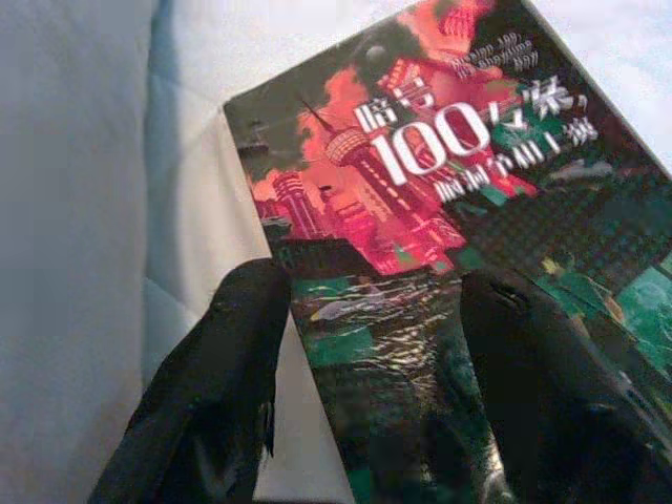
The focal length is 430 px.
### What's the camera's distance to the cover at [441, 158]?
About 15.3 centimeters

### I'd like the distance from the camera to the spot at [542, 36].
About 16.4 centimeters

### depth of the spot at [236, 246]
About 16.7 centimeters

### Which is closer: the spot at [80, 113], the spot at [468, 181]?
The spot at [80, 113]

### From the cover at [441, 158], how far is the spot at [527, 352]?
About 9.8 centimeters

